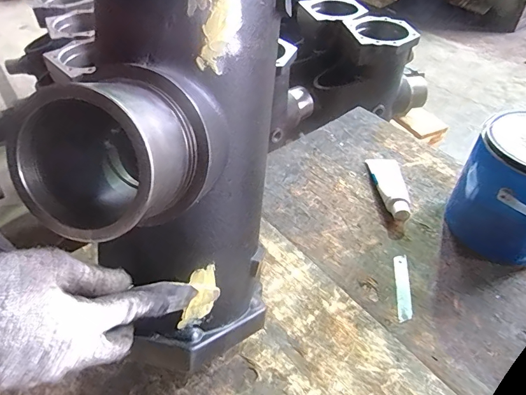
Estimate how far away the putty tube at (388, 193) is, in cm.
64.2
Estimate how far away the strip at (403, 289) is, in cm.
52.6
